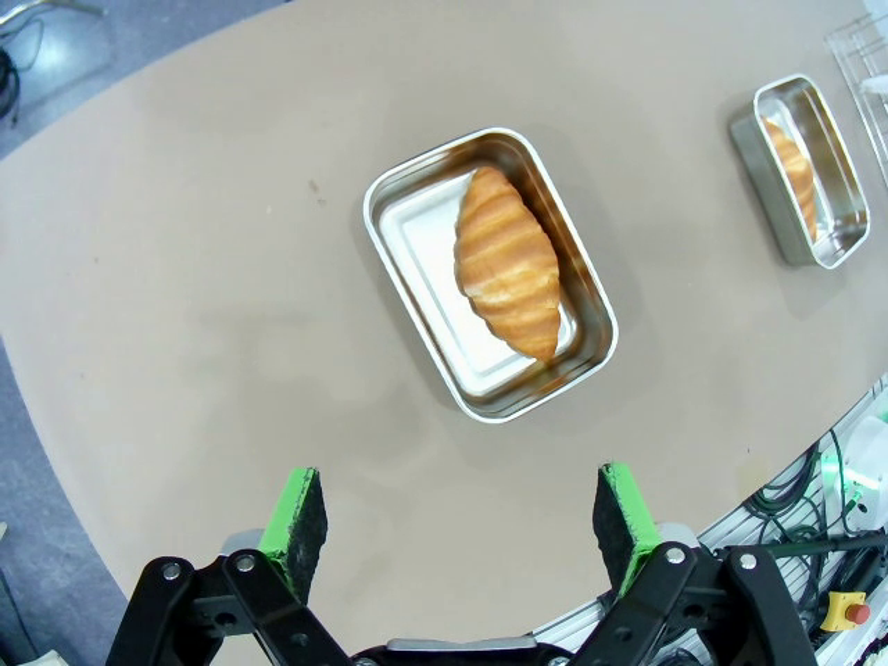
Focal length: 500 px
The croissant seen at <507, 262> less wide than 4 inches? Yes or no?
yes
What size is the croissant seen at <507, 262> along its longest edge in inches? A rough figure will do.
around 5 inches
